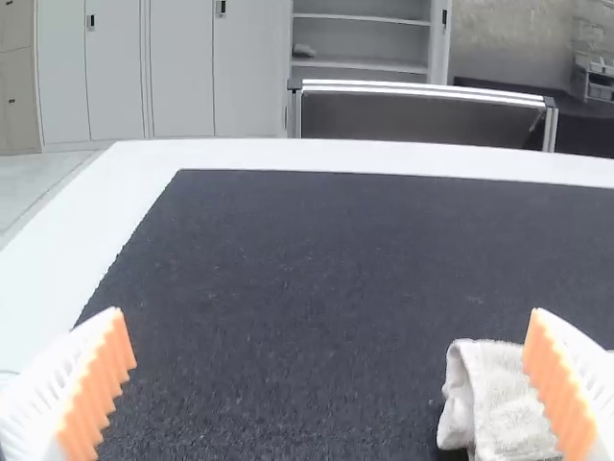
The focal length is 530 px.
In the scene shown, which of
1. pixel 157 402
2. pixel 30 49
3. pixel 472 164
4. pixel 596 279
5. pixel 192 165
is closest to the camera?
pixel 157 402

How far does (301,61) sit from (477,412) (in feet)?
11.244

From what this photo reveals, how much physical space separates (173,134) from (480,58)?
7.618ft

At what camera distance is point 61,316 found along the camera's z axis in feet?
1.526

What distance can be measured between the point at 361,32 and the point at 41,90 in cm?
241.9

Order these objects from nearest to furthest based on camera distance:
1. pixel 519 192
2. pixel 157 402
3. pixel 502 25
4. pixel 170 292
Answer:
pixel 157 402
pixel 170 292
pixel 519 192
pixel 502 25

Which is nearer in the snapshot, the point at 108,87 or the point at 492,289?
the point at 492,289

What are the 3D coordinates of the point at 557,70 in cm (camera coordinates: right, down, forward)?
(178.1, -134.7, 367.0)

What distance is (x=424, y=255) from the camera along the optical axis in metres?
0.609

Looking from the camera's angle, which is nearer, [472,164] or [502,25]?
[472,164]

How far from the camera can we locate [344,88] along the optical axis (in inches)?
54.30

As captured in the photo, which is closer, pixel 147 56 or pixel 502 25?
pixel 147 56

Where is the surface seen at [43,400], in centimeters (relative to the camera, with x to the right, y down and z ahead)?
(-5.6, 3.1, 8.3)

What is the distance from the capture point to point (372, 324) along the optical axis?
483 mm

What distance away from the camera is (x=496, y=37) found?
140.86 inches

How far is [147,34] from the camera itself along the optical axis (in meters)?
3.109

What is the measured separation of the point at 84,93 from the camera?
3263 millimetres

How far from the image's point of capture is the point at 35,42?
9.970ft

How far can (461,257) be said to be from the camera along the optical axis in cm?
60.9

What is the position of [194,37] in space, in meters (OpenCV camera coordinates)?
(-0.926, -1.328, 3.146)

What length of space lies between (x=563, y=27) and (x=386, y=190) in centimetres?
359.1

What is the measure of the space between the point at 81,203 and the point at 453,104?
103.5cm

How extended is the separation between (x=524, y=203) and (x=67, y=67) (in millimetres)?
3462
